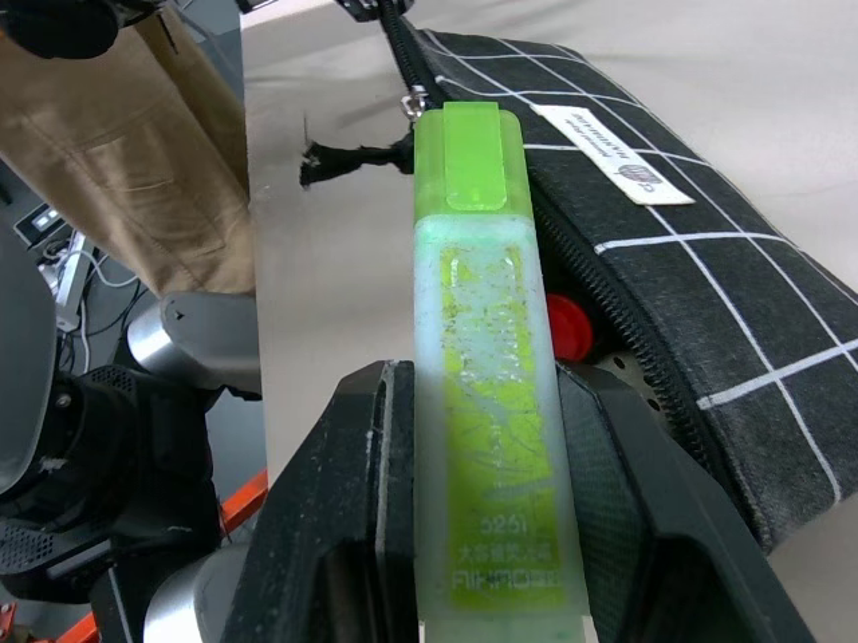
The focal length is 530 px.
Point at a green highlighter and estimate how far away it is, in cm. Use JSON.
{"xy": [499, 569], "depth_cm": 7.1}
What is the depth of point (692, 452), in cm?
10.8
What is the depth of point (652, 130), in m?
0.199
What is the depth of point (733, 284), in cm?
13.6
